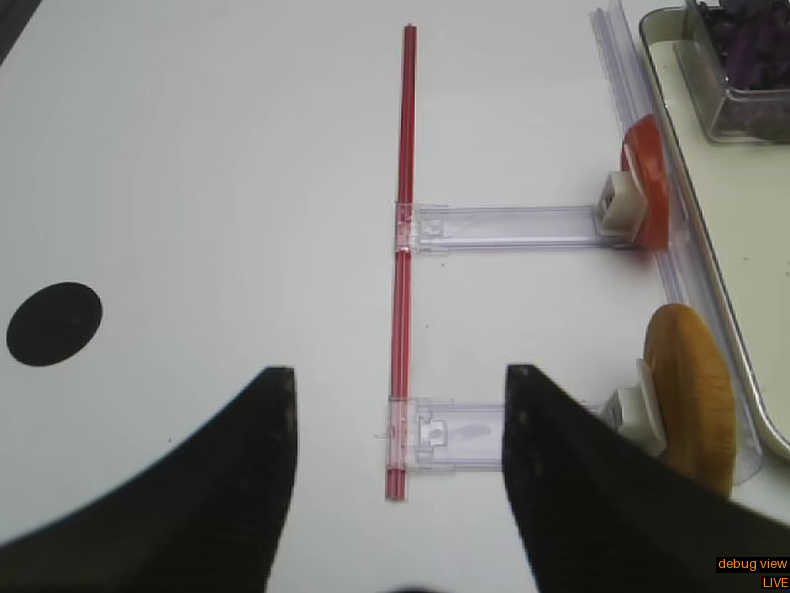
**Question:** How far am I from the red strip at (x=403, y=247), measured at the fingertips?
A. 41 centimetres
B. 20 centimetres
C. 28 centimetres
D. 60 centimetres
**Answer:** C

